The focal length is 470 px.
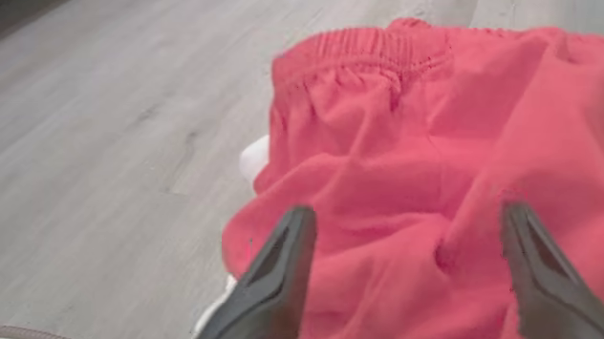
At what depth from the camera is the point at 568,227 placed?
3.59 inches

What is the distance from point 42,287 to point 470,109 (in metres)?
0.84

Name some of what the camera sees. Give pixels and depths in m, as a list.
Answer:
- red cloth (462, 196): 0.118 m

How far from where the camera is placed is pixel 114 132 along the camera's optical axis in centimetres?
112.6

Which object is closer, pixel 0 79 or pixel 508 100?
pixel 508 100

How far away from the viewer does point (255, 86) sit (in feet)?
3.76

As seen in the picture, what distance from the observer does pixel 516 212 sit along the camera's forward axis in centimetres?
8.9

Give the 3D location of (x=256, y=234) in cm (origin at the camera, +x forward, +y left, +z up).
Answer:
(15.6, 1.4, -2.1)

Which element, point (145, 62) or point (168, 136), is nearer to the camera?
point (168, 136)

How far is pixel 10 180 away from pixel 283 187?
3.557 ft

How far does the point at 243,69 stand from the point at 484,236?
116.3 centimetres

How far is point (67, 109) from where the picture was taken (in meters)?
1.26

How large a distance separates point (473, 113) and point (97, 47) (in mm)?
1565

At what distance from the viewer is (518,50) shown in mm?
129

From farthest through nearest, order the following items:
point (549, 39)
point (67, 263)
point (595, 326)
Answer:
point (67, 263)
point (549, 39)
point (595, 326)

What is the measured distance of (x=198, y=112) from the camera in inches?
43.84

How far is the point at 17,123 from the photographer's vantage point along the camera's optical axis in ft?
4.11

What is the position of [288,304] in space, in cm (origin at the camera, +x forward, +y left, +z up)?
(8.3, 0.2, -2.3)
